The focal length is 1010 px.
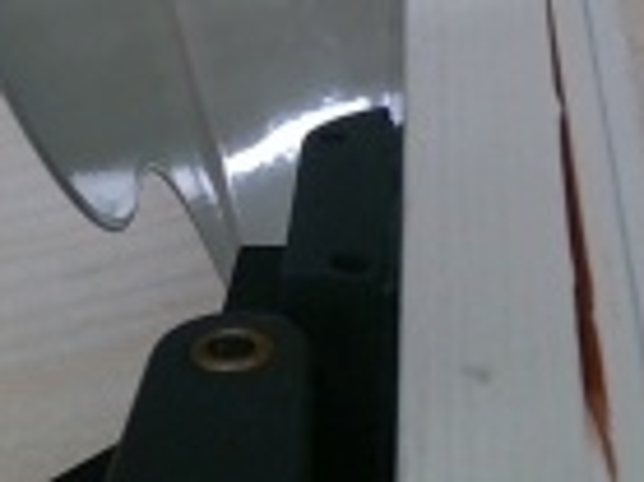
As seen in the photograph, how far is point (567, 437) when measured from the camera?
0.07 metres

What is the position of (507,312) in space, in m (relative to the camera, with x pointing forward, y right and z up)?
(0.071, 0.013, -0.005)

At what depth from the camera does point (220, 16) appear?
235mm

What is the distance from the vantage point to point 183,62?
0.23 metres

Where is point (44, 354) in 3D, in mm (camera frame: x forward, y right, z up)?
(213, -57, -23)

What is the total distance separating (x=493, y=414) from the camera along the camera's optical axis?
2.65 inches

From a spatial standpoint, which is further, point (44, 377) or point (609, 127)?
point (44, 377)

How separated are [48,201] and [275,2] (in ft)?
0.23

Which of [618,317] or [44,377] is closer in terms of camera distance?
[618,317]

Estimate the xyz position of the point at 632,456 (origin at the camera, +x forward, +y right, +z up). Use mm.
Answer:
(66, 20, -14)

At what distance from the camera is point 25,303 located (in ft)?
0.71

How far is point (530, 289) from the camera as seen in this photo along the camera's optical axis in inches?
2.84

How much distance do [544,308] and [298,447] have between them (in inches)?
0.77

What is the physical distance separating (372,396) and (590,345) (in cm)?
2.0

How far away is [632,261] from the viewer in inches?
2.88

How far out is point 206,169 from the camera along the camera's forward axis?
0.728 ft

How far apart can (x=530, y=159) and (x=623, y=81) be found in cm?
1.1

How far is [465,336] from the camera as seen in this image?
0.231 feet
